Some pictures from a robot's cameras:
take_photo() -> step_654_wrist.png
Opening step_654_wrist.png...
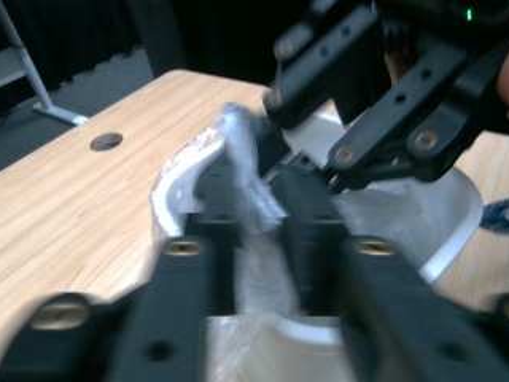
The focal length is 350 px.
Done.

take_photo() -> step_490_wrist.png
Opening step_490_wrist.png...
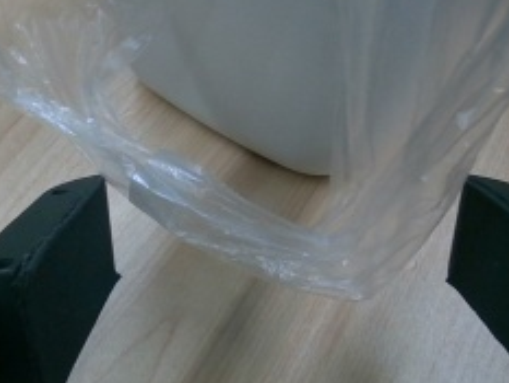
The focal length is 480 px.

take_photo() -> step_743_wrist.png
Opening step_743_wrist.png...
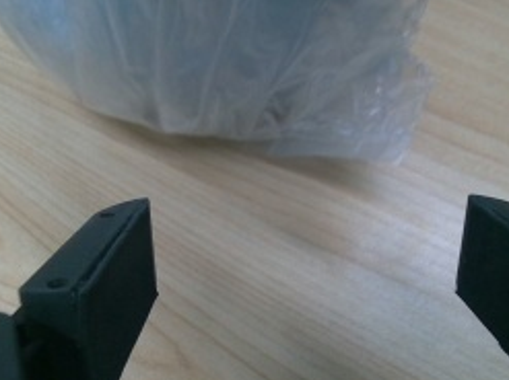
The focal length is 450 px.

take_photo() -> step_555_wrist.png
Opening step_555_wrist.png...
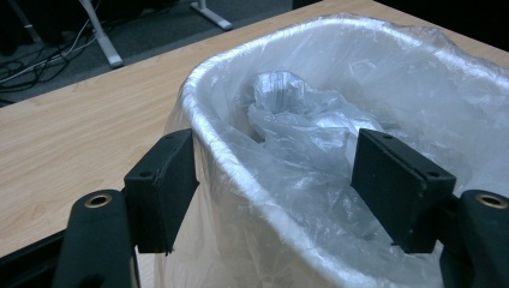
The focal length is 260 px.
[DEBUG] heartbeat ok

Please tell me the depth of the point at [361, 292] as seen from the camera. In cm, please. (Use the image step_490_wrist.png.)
~13.3 centimeters
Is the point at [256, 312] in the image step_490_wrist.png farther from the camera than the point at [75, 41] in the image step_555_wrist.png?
no
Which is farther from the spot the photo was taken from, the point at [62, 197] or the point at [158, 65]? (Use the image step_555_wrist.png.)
the point at [158, 65]
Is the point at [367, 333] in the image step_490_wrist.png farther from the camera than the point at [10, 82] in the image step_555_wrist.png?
no
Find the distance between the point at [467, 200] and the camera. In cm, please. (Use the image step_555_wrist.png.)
~6.4 centimeters
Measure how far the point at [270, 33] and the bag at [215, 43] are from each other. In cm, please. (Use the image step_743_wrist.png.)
~1.5 centimeters
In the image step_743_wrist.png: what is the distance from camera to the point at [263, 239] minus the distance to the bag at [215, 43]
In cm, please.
~3.8 centimeters
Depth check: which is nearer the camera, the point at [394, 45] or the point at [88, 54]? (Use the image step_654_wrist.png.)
the point at [394, 45]
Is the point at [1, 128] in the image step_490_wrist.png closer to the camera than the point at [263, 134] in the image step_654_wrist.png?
no
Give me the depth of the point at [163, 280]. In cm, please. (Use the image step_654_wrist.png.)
~6.5 centimeters
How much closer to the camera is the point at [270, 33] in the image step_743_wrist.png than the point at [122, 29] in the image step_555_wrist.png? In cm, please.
170.4 centimeters
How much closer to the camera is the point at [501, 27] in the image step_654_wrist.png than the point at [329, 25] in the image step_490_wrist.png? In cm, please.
2.3 centimeters
